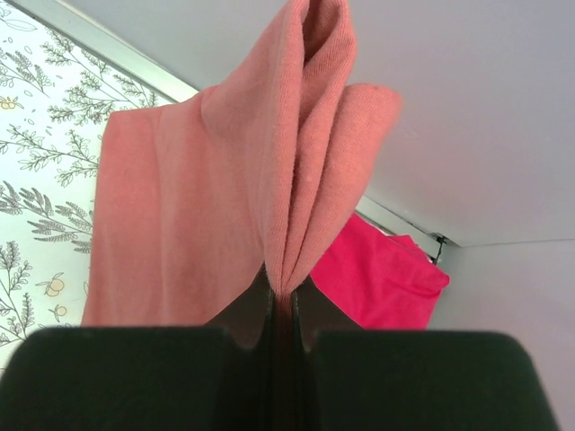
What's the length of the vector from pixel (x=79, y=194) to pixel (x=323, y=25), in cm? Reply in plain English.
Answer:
~25.4 cm
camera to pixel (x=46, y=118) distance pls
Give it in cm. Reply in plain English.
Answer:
Pixel (x=46, y=118) sits about 28.3 cm away.
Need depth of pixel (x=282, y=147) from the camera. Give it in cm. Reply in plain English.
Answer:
Roughly 10.2 cm.
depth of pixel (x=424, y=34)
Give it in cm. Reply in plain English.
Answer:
That's 19.9 cm.
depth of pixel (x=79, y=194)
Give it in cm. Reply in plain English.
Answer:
Roughly 28.5 cm from the viewpoint.
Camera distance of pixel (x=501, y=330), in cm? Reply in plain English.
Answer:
35.5 cm, roughly.
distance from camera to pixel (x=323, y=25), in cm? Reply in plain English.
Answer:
I'd say 11.2 cm.
